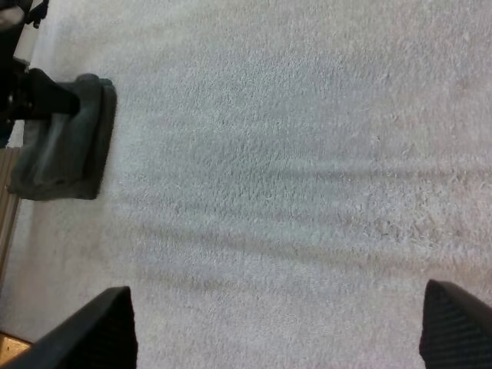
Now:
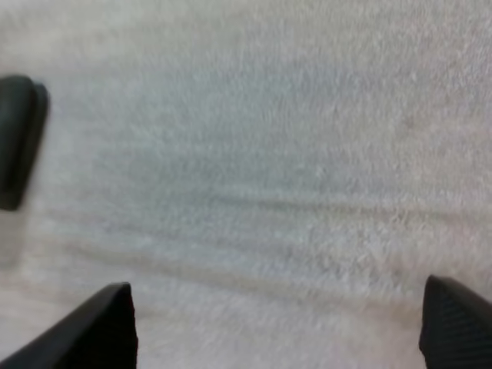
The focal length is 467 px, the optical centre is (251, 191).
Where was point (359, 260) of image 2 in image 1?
[418, 223]
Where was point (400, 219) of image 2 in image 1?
[459, 180]
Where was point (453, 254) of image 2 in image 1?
out of view
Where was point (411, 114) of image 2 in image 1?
[466, 74]
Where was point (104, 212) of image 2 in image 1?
[172, 194]
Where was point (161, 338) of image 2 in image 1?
[231, 306]
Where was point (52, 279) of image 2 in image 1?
[130, 257]
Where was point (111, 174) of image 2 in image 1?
[175, 158]
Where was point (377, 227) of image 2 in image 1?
[436, 190]
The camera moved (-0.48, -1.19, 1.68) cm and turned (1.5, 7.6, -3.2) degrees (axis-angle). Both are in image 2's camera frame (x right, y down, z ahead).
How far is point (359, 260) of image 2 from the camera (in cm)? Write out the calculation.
Match in image 1: (418, 223)
Lens distortion: small
Corrected for the turn = (418, 223) rotated by (-1.5, -7.6, 3.2) degrees = (349, 241)
Shift in y = 241 - 260 = -19 px
Pixels from centre = 241 - 191 = 50 px
Depth = (focal length * move down - pixels from centre * move ahead) / shift = (467 * (-1.19) - 50 * 1.68) / (-19) = (-555.73 - 84) / (-19) = -639.73 / (-19) = 33.7 cm
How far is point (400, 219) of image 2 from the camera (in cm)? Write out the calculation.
Match in image 1: (459, 180)
Lens distortion: small
Corrected for the turn = (459, 180) rotated by (-1.5, -7.6, 3.2) degrees = (388, 202)
Shift in y = 202 - 219 = -17 px
Pixels from centre = 202 - 191 = 11 px
Depth = (focal length * move down - pixels from centre * move ahead) / shift = (467 * (-1.19) - 11 * 1.68) / (-17) = (-555.73 - 18.48) / (-17) = -574.21 / (-17) = 33.8 cm
